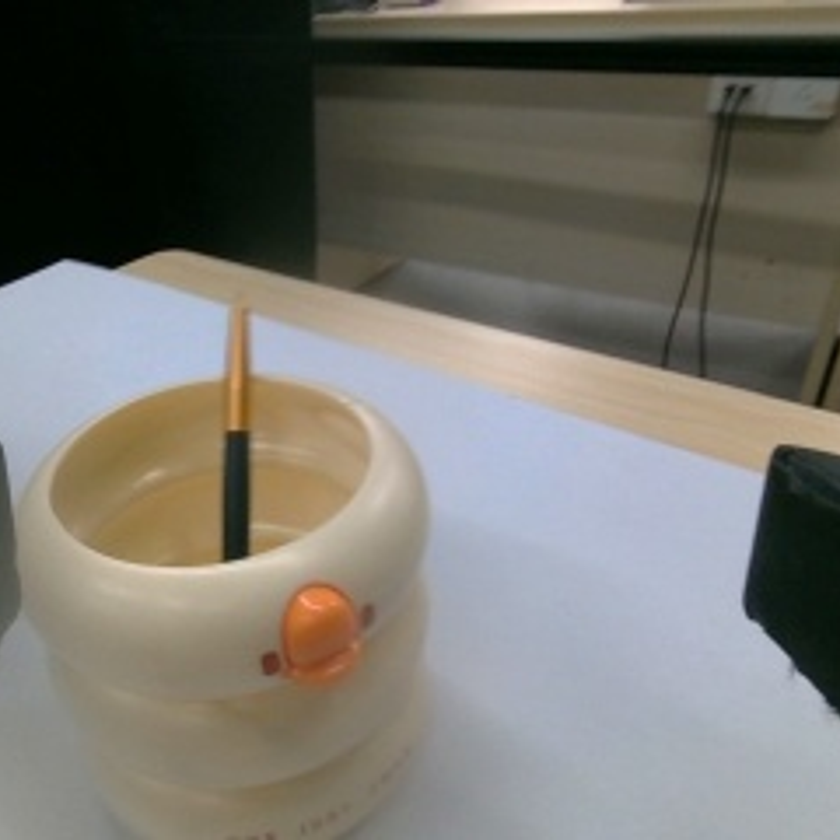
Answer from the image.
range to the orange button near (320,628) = 15.0 cm
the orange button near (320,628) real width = 1.5 cm
